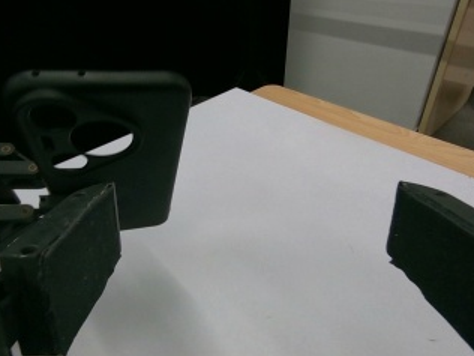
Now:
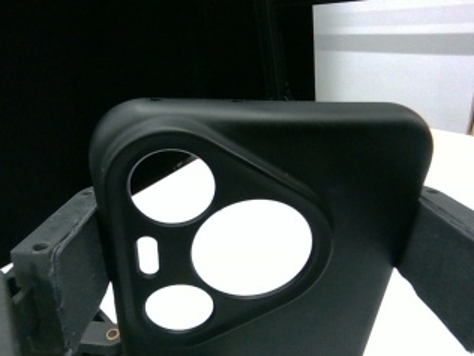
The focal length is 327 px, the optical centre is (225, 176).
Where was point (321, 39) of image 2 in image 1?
[298, 19]
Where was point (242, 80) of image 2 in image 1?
[216, 49]
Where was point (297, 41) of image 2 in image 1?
[274, 17]
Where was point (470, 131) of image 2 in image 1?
[418, 125]
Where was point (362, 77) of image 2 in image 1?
[331, 61]
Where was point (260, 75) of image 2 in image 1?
[234, 47]
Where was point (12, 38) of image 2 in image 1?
out of view
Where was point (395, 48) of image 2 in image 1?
[364, 38]
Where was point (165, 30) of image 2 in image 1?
out of view
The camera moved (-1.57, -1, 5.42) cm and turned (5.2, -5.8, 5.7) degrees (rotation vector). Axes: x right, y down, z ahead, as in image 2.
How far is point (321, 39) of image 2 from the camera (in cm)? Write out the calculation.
Match in image 1: (298, 19)
Lens distortion: small
Corrected for the turn = (298, 19) rotated by (-5.2, 5.8, -5.7) degrees = (315, 43)
Shift in x = 315 − 321 = -6 px, too small to triangulate
Estimated depth ≈ 159.4 cm
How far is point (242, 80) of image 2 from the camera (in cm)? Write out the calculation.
Match in image 1: (216, 49)
Lens distortion: small
Corrected for the turn = (216, 49) rotated by (-5.2, 5.8, -5.7) degrees = (238, 82)
Shift in x = 238 − 242 = -4 px, too small to triangulate
Estimated depth ≈ 150.1 cm
